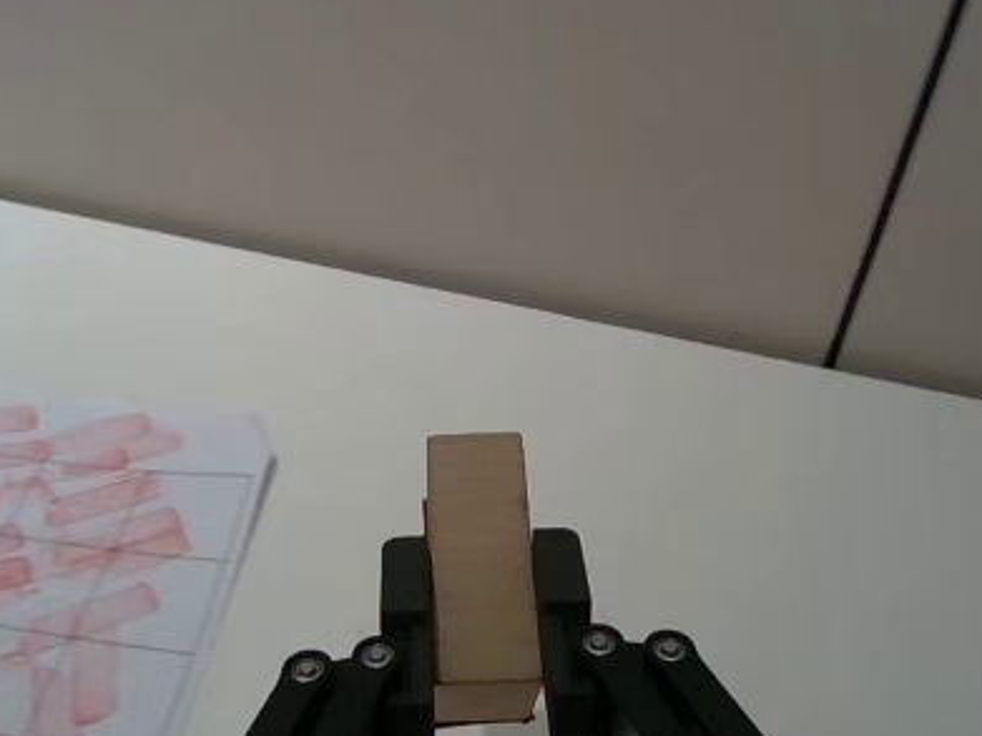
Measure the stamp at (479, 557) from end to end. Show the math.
Actual size ≈ 4.8 cm
Edges: (472, 433), (490, 721)
Size in the image = √((490 - 472)² + (721 - 433)²) = 289 px
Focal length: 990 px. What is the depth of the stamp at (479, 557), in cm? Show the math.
Depth = focal length × actual size / size in the image = 990 × 4.8 / 289 = 16.4 cm
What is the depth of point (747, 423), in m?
0.376
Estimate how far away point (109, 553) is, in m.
0.318
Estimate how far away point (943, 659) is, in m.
0.312
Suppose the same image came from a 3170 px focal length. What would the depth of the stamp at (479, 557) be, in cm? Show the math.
Depth = focal length × actual size / size in the image = 3170 × 4.8 / 289 = 52.7 cm
